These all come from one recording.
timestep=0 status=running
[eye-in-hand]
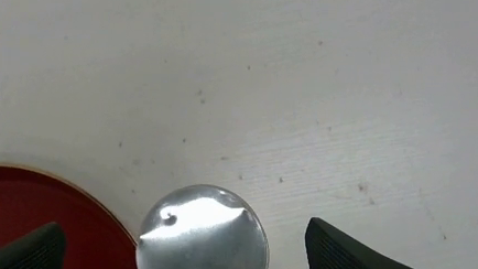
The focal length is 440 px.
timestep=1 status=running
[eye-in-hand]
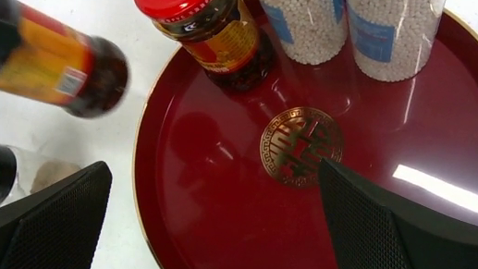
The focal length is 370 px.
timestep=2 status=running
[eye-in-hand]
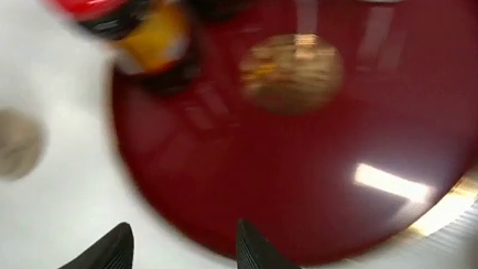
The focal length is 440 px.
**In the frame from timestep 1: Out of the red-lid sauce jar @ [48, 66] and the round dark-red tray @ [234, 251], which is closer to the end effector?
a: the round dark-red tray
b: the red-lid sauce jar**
b

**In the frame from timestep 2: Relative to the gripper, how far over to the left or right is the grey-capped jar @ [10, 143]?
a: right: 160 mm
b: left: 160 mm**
b

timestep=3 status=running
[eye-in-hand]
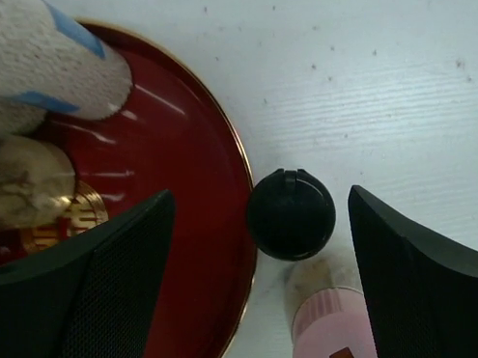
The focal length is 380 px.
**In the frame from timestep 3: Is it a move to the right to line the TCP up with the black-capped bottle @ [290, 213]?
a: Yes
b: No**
a

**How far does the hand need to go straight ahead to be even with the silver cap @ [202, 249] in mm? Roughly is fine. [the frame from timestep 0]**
13 mm

